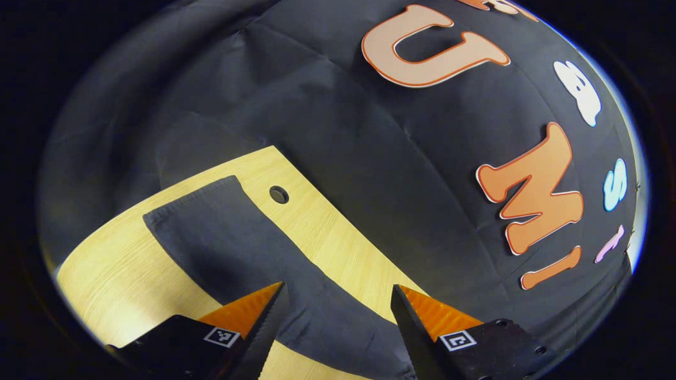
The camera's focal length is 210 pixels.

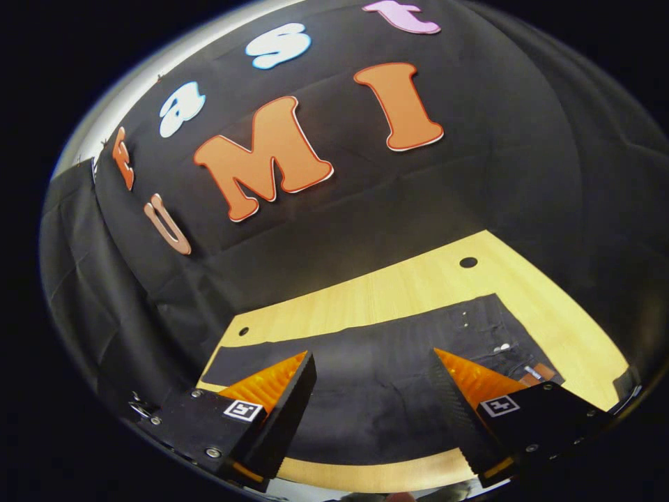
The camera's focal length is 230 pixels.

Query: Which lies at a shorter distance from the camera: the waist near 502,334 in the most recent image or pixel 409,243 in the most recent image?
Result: the waist near 502,334 in the most recent image
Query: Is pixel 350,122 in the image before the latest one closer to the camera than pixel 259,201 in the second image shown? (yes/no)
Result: yes
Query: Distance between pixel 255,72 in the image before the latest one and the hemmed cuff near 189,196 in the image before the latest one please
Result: 46.8 centimetres
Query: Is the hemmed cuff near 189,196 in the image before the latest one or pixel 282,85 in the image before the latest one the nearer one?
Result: the hemmed cuff near 189,196 in the image before the latest one
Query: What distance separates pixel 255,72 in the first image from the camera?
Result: 49.2 centimetres
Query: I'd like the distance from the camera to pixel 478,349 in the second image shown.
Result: 30.2 centimetres
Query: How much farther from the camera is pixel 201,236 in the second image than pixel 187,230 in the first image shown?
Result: 41.0 centimetres
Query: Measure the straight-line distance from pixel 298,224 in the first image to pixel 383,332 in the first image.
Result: 39.9 centimetres
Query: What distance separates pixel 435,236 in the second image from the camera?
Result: 66.2 centimetres
